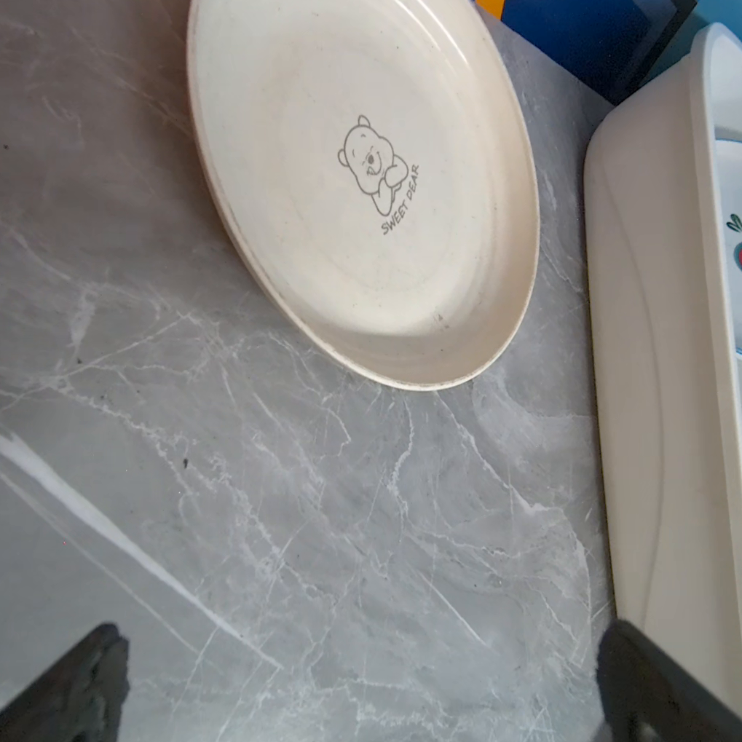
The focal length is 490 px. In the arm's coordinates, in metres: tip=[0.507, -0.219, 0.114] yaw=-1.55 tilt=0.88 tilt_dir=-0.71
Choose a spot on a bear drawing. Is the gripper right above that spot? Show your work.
Bear drawing: pixel (379, 169)
Going straight down, the gripper lands at: (182, 566)
Error right in the image: about 0.083 m
Error up in the image: about 0.162 m
Image right, in the arm's axes = (cos(yaw), sin(yaw)) = (cos(-1.55), sin(-1.55)) = (0.021, -1.000)
Image up, in the arm's axes = (-sin(yaw), cos(yaw)) = (1.000, 0.021)
Move = error right * image right + error up * image up = 0.083 * (0.021, -1.000) + 0.162 * (1.000, 0.021) = (0.164, -0.080) m
Target = tip + move = (0.507, -0.219) + (0.164, -0.080) = (0.671, -0.299) m
Distance to move = sqrt(0.164^2 + (-0.080)^2) = 0.182 m
Lined up (within 0.02 m)? 0.182 >= 0.02, so no
